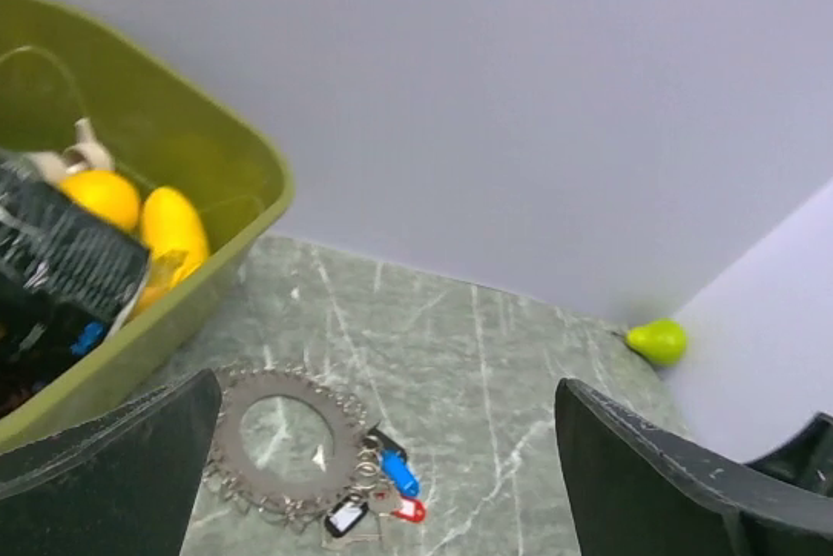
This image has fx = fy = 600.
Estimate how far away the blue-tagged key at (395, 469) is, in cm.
54.3
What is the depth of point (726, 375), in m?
0.887
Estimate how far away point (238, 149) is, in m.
0.503
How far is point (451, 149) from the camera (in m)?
0.661
